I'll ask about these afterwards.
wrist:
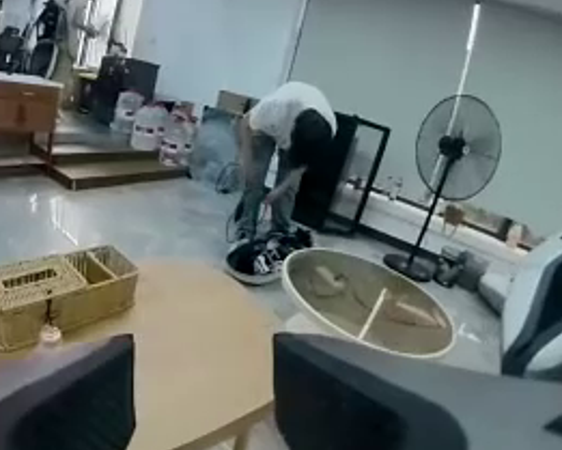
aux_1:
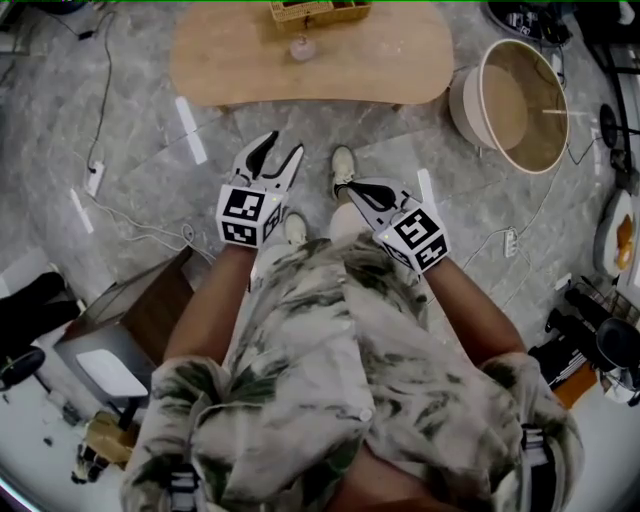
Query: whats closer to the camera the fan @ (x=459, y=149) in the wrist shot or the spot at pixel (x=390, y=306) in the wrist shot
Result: the spot at pixel (x=390, y=306) in the wrist shot
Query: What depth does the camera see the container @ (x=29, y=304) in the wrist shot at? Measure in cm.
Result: 48 centimetres
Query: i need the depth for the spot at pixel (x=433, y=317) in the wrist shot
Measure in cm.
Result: 127 centimetres
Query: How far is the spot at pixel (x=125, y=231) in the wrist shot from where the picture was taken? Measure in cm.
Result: 201 centimetres
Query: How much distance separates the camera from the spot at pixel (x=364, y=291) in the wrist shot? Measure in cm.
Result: 144 centimetres
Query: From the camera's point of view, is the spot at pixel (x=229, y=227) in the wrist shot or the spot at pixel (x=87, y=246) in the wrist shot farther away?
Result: the spot at pixel (x=229, y=227) in the wrist shot
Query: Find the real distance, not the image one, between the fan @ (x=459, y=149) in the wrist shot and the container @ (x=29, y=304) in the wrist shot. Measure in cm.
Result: 298 centimetres
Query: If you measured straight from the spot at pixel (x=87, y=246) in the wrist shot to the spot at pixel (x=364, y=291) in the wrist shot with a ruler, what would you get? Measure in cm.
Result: 151 centimetres
